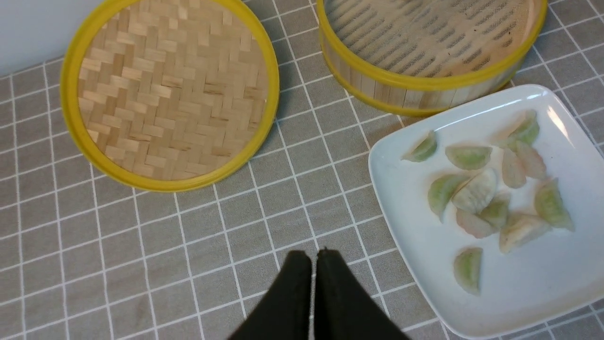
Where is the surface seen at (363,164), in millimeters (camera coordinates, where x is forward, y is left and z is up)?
(496, -70, 13)

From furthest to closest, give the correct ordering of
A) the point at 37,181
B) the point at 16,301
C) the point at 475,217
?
the point at 37,181
the point at 16,301
the point at 475,217

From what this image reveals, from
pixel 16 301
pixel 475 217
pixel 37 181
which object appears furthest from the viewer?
pixel 37 181

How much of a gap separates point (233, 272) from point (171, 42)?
29.3cm

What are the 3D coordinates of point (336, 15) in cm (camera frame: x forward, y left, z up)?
(53.9, -4.2, 20.2)

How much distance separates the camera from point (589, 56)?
51.7 cm

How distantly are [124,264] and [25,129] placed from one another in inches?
9.58

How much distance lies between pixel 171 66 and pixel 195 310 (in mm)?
295

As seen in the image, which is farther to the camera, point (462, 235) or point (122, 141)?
point (122, 141)

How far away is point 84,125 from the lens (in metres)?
0.515

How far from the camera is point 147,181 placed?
0.504 m

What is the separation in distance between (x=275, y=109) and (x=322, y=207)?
0.129 m

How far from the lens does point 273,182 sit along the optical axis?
500 mm

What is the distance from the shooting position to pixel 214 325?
17.66 inches

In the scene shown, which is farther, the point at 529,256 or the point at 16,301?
the point at 16,301

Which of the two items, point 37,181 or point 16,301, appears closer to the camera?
point 16,301

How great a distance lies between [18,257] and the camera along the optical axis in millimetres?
498

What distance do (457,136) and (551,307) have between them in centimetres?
19.8

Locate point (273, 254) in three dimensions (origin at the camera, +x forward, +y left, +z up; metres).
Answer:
(0.469, 0.033, -0.087)

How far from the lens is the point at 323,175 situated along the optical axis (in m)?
0.496

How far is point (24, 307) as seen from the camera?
475 millimetres

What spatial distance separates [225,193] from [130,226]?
0.115m

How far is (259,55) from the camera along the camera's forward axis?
513 millimetres
